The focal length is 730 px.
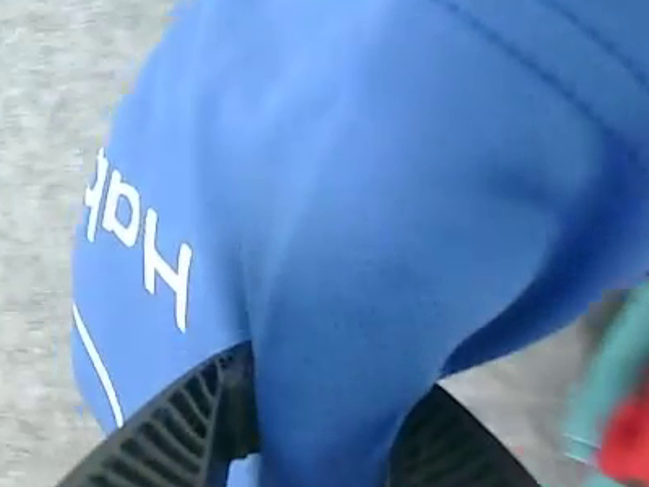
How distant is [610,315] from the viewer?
0.821 ft

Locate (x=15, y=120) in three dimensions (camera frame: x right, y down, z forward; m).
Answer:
(-0.117, -0.046, 0.285)

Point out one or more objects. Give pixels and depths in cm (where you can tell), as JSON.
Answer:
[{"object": "teal shirt", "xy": [635, 348], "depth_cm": 21.6}, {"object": "blue shirt", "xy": [440, 135]}]

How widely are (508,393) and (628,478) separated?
59mm

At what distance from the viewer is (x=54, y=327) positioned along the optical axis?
0.286 meters

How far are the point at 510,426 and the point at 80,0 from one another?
0.222 meters

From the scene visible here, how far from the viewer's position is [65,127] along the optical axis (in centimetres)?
28.1

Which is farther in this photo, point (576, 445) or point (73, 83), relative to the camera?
point (73, 83)

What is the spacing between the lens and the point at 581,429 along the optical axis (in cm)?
22.4

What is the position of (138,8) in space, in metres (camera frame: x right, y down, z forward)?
(-0.068, -0.086, 0.274)

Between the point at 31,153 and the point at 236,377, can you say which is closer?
the point at 236,377

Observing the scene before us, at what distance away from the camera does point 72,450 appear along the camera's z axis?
11.33 inches

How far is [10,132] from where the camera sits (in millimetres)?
285

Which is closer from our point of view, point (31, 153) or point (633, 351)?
point (633, 351)

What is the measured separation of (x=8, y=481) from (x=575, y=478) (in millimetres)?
216

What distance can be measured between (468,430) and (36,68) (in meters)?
0.237

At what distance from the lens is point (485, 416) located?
0.260 m

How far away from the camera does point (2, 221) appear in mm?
288
